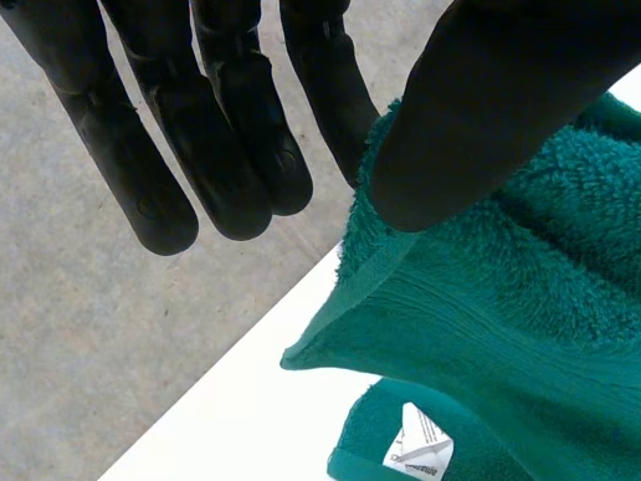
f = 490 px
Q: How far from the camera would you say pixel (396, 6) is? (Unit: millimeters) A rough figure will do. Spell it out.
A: Seven hundred forty-five millimetres
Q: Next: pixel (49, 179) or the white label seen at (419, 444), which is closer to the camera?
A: The white label seen at (419, 444)
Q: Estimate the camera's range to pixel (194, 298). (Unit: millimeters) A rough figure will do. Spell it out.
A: Six hundred sixty millimetres
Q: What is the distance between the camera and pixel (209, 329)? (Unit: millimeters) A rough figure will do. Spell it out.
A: Six hundred sixty-nine millimetres
